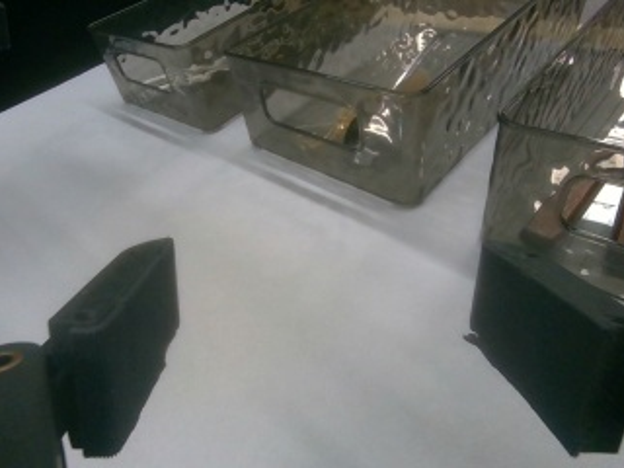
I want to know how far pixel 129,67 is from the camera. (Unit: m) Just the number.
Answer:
0.374
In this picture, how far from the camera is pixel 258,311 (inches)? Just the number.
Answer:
8.8
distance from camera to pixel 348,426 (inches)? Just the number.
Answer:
7.0
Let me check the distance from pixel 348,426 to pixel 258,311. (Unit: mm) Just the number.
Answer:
75
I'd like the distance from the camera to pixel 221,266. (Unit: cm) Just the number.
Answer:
25.0
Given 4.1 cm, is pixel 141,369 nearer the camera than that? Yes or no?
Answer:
no
